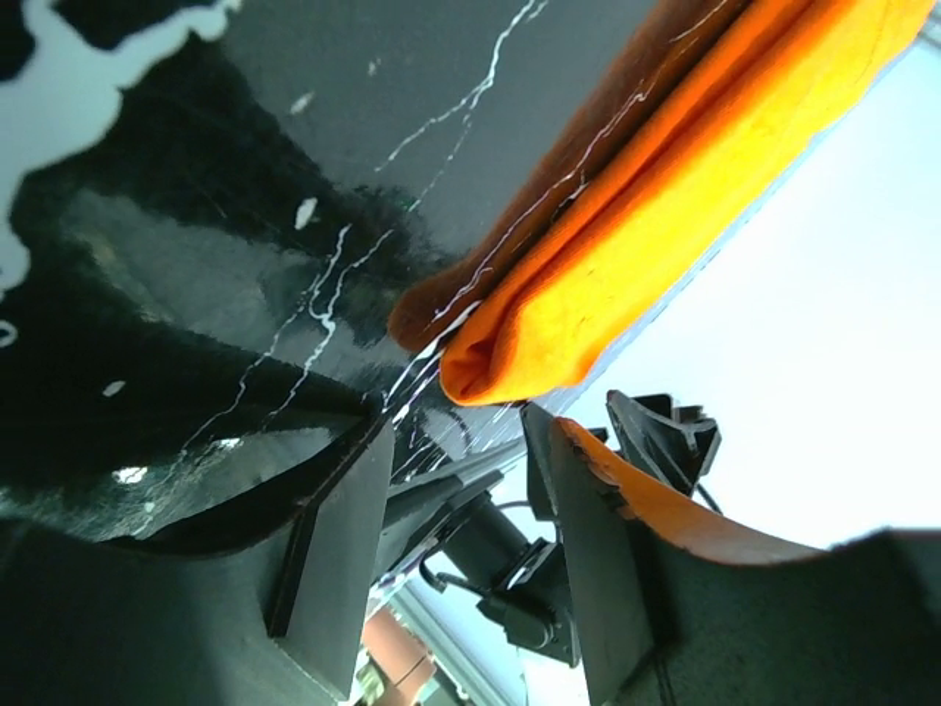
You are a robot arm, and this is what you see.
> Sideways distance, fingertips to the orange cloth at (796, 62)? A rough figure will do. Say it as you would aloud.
Seven centimetres to the right
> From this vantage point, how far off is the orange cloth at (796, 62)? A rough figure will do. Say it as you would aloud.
Thirteen centimetres
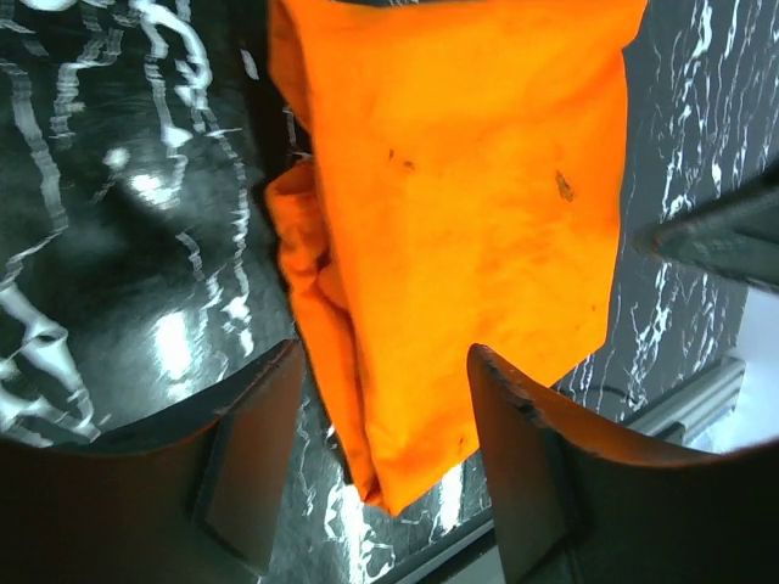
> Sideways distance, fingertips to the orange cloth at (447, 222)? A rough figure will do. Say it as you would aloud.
Three centimetres to the right
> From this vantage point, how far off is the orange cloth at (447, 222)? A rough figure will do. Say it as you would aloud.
Twenty-two centimetres
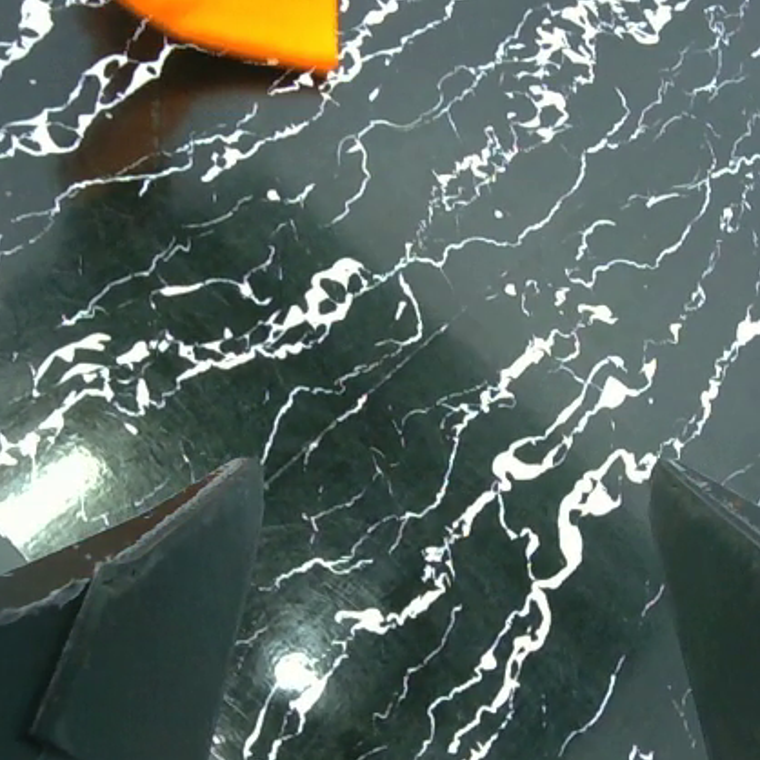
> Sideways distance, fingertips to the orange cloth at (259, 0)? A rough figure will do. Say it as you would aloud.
Eleven centimetres to the left
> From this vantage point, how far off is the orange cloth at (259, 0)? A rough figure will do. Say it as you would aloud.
Thirty-nine centimetres
